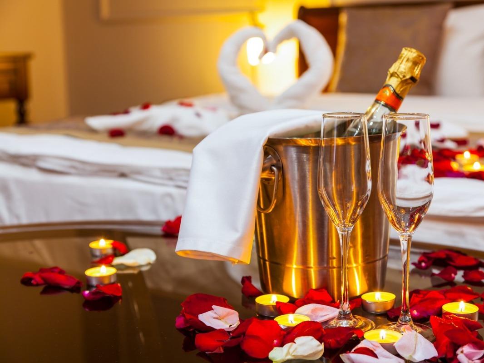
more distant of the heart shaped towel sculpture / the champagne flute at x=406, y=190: the heart shaped towel sculpture
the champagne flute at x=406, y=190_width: 57 millimeters
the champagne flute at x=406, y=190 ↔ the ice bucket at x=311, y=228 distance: 141 millimeters
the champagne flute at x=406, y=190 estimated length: 228 millimeters
